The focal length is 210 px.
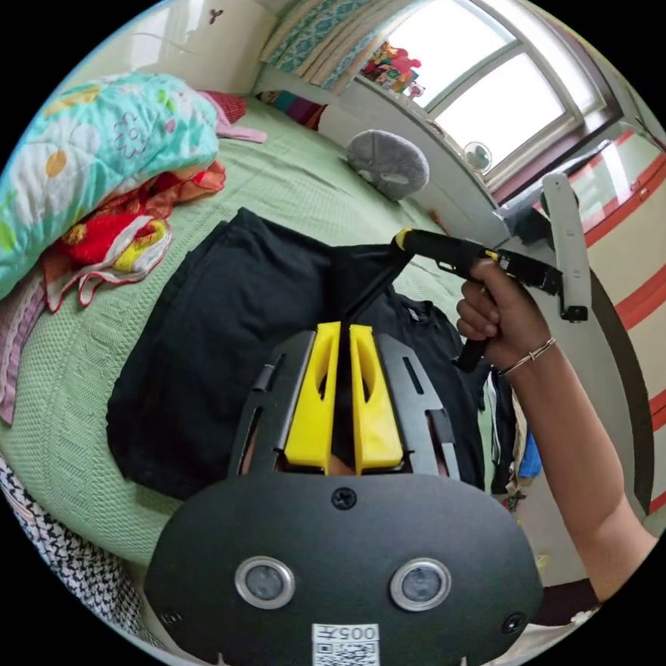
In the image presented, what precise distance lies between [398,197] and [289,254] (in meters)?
1.11

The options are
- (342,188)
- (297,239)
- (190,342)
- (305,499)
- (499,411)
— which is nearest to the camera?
(305,499)

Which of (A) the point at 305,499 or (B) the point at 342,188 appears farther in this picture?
(B) the point at 342,188

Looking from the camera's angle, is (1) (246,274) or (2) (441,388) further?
(2) (441,388)

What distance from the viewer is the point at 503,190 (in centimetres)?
133.1

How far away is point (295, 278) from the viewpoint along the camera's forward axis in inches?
13.29

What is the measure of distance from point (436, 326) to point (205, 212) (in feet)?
2.25

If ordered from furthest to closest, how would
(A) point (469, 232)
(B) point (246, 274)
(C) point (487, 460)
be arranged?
(A) point (469, 232) > (C) point (487, 460) > (B) point (246, 274)

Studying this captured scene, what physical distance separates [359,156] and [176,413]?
4.459 feet

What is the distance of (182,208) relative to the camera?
1.096 ft

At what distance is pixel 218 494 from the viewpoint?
45 mm

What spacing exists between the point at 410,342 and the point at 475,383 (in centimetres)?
32.6

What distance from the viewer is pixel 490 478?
17.90 inches

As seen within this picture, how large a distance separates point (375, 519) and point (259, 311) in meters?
0.26

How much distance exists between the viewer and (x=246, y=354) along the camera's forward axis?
236 mm

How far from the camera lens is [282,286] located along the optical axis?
0.32m

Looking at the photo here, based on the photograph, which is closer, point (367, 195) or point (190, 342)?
point (190, 342)

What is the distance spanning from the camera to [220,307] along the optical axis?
0.23 metres

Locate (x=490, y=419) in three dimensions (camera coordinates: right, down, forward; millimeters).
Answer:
(547, 304, 574)

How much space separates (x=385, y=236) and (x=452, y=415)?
65.4 cm

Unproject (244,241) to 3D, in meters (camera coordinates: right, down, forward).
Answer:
(-0.144, -0.147, 0.309)

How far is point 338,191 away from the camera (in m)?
0.73

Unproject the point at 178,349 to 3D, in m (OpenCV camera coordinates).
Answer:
(-0.154, 0.015, 0.178)
